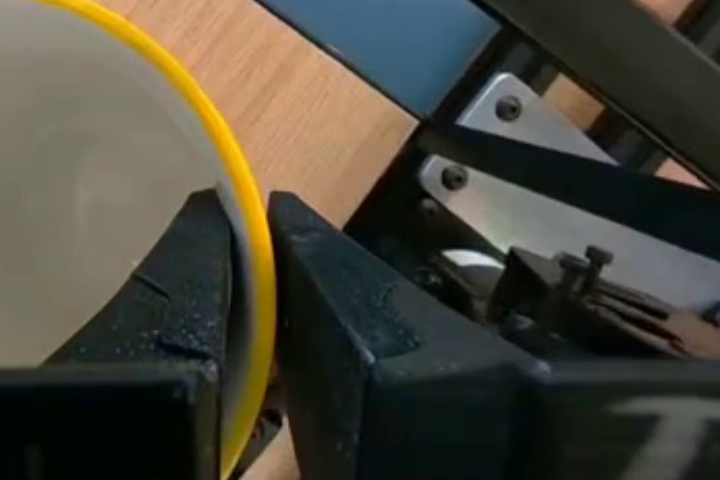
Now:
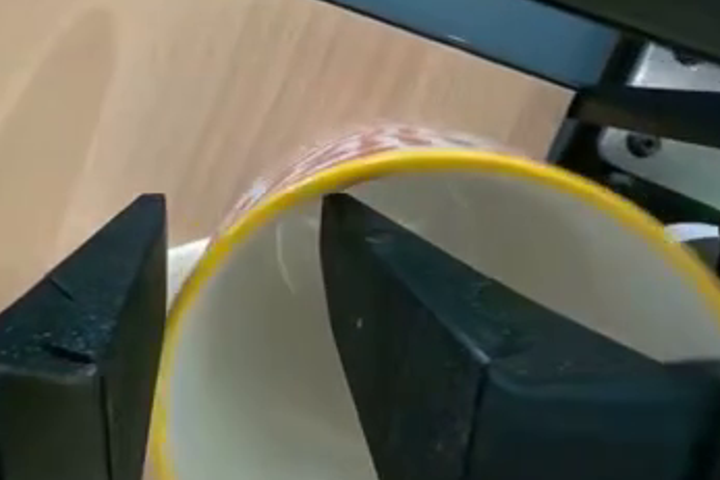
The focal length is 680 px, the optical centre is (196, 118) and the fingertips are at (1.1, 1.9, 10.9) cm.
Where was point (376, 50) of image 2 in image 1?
[264, 40]
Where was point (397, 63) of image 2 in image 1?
[280, 56]
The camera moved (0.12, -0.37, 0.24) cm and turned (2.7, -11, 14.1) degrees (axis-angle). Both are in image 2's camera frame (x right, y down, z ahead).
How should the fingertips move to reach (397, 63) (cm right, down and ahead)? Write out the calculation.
Match in image 1: (280, 56)
Lens distortion: small
Without the rotation = (280, 56) rotated by (-2.7, 11, -14.1) degrees = (401, 50)
Shift in y = 50 − 63 = -13 px
Pixels from centre = 50 − 118 = -68 px
Depth = (focal length × move down − pixels from centre × move ahead) / shift = (680 × (-0.37) − (-68) × 0.24) / (-13) = (-251.6 − (-16.32)) / (-13) = -235.28 / (-13) = 18.1 cm
Right of the camera = (x − centre x) × depth / focal length = (397 − 196) × 18.1 / 680 = 5.4 cm
Down from the camera = (y − centre y) × depth / focal length = (63 − 118) × 18.1 / 680 = -1.5 cm
From the fingertips = (right, down, depth) − fingertips = (5.4, -1.5, 18.1) − (1.1, 1.9, 10.9) = (4.3, -3.4, 7.2) cm
Would closing now pinch that exact spot? no
